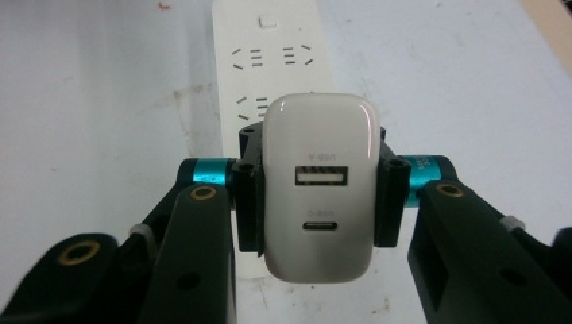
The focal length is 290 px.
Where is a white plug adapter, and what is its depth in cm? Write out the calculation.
Position in the image: (320, 132)
Opposite edges: (321, 95), (321, 281)
Span in the image = 281 - 95 = 186 px
Actual span: about 5.9 cm
Distance = focal length * actual span / span in the image = 290 * 5.9 / 186 = 9.2 cm
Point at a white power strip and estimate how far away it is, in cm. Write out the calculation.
Position in the image: (270, 50)
Opposite edges: (217, 79), (330, 70)
Span in the image = sqrt((330 - 217)^2 + (79 - 70)^2) = 113 px
Actual span: about 8.5 cm
Distance = focal length * actual span / span in the image = 290 * 8.5 / 113 = 21.8 cm
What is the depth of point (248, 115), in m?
0.21
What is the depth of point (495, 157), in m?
0.25
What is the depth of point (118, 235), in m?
0.20
